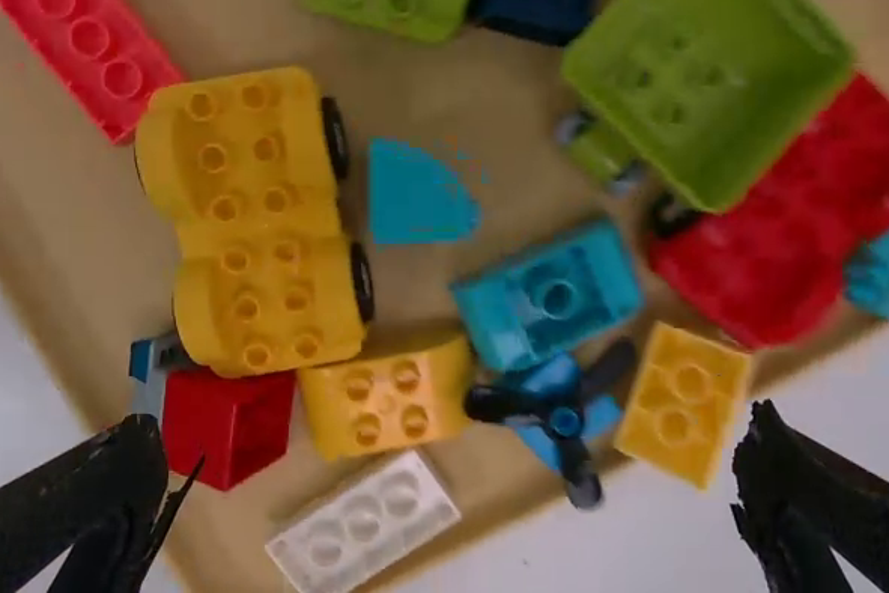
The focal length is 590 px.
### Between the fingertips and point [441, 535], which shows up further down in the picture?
Point [441, 535]

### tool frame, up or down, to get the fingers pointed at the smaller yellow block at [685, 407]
down

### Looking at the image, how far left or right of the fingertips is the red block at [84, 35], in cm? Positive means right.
-12.2

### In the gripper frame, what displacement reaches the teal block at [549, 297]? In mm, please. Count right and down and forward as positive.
35, 33, 100

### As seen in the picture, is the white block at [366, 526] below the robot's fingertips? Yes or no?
Yes

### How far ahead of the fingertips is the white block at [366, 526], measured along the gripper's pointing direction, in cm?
7.6

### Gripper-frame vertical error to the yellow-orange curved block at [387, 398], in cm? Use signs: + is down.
6.5

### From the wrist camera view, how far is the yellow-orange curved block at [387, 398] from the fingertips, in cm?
11.0

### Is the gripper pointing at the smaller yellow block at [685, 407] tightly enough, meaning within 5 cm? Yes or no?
No

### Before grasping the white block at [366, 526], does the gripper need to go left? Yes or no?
Yes

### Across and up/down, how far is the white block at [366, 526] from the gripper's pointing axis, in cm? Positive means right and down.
-3.0, 11.7

